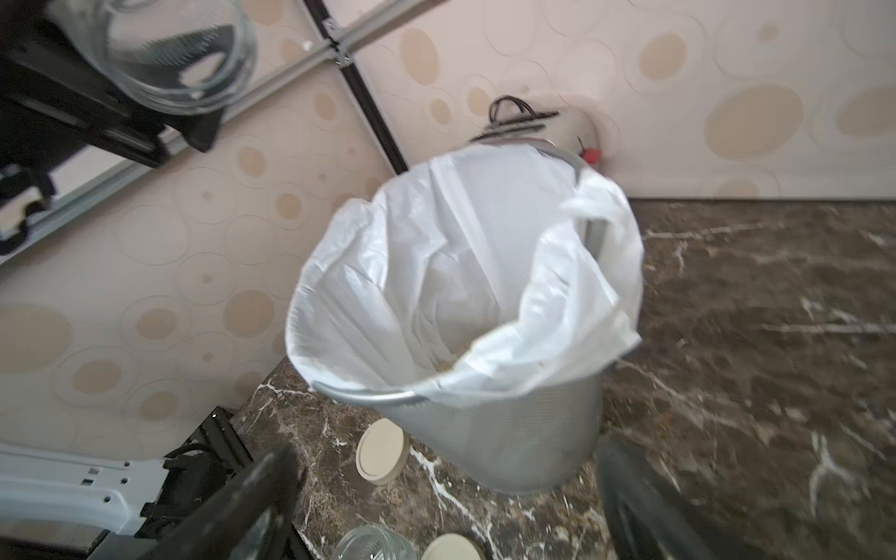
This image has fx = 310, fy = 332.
Along the gripper's forward direction, how far do the fingertips have left to the round cream lid @ (381, 456), in m? Roughly is fine. 0.23
Lateral offset direction of the round cream lid @ (381, 456) relative to the TCP: left or right? left
